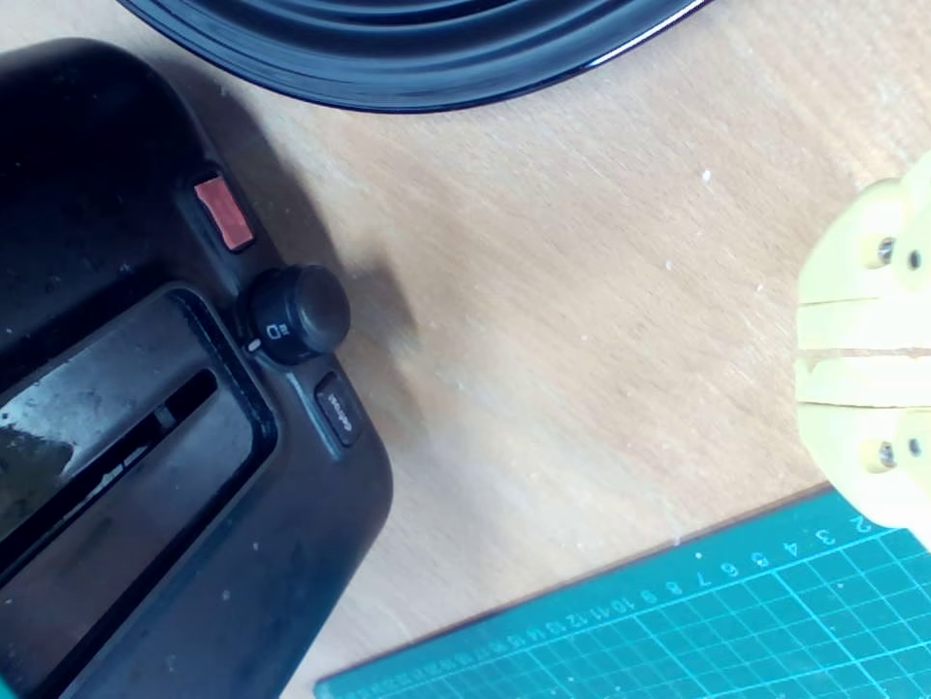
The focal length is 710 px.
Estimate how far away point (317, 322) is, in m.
0.261
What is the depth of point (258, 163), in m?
0.313
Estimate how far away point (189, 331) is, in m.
0.243
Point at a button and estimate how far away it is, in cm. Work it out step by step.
Location: (334, 396)
Edges: (325, 378), (355, 439)
Size in pixels = √((355 - 325)² + (439 - 378)²) = 68 px
True size ≈ 2.9 cm
Depth = focal length · true size / size in pixels = 710 · 2.9 / 68 = 30.3 cm
